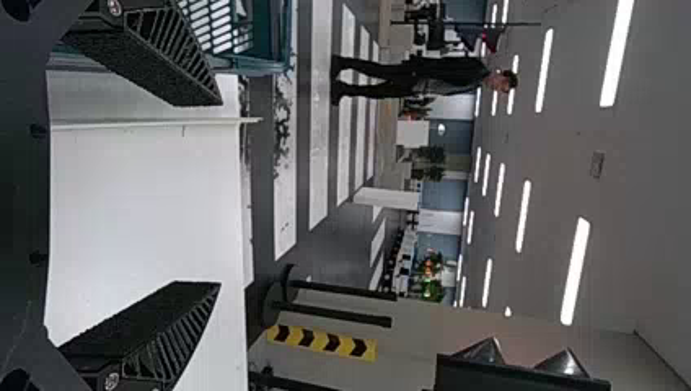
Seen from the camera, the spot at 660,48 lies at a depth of 8.9 ft.
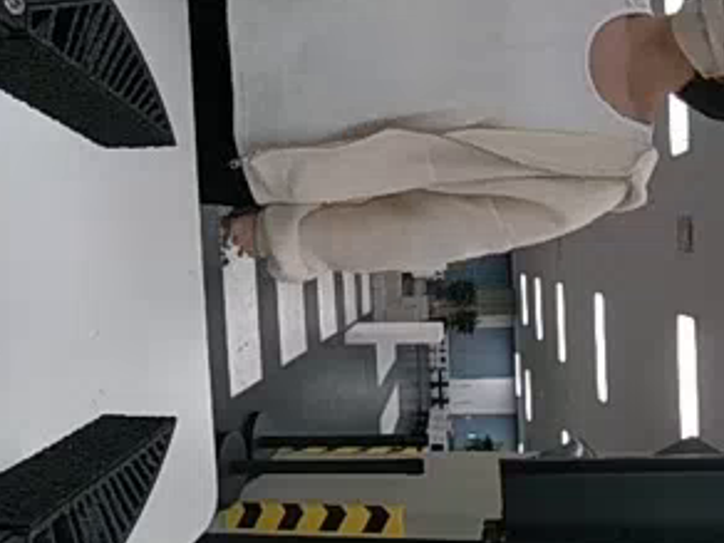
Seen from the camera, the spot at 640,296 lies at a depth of 15.8 ft.
